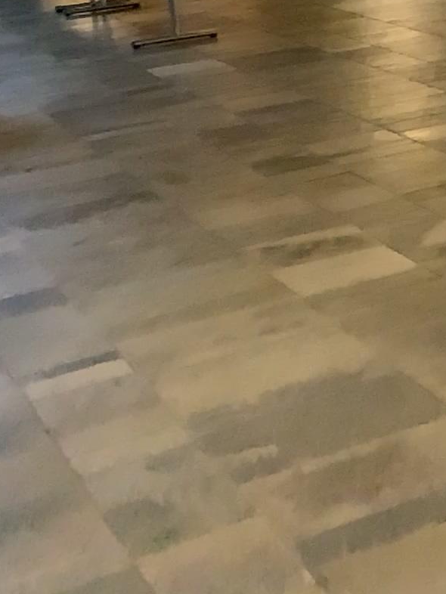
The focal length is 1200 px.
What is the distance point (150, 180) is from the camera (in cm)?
486

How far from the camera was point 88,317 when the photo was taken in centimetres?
372

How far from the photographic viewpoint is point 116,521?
272 centimetres

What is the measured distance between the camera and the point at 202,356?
3418 millimetres

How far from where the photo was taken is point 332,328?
11.5ft

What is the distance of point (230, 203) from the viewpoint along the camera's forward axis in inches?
179

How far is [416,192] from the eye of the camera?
4.51 meters

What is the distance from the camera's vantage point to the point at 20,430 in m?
3.12

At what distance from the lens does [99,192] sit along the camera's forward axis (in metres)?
4.78
